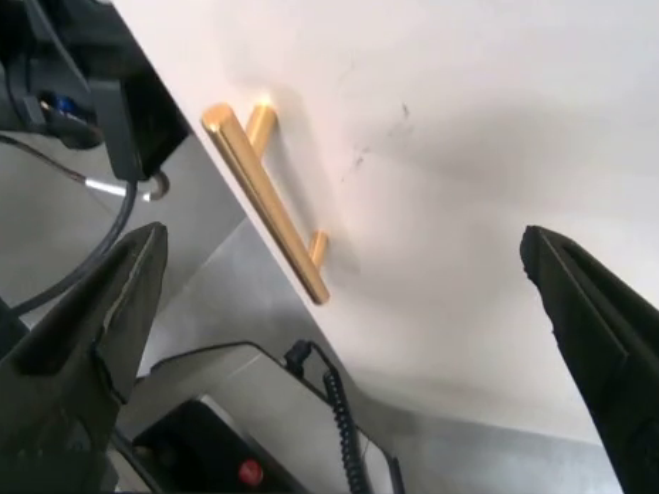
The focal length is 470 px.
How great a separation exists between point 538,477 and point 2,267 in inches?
32.34

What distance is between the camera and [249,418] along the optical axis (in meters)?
0.782

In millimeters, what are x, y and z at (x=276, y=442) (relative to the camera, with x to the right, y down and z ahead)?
(-87, 317, 754)

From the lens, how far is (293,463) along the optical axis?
28.81 inches

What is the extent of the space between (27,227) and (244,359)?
0.407m

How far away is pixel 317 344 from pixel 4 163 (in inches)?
21.25

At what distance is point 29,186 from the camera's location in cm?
63.9

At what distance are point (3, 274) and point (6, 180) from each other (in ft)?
0.495

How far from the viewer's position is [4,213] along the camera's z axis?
0.634 metres

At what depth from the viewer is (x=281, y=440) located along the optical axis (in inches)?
29.61

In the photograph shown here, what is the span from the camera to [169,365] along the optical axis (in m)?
0.826

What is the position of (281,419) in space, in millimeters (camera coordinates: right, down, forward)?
(-79, 286, 768)

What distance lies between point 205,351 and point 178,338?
78 mm

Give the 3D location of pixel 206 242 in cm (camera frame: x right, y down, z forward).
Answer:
(-25.2, -1.0, 95.0)

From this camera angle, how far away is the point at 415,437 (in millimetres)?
708

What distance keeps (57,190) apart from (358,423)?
0.579m

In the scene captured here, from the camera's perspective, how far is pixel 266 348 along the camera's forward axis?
2.752 ft

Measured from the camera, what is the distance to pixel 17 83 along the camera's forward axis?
0.295 m
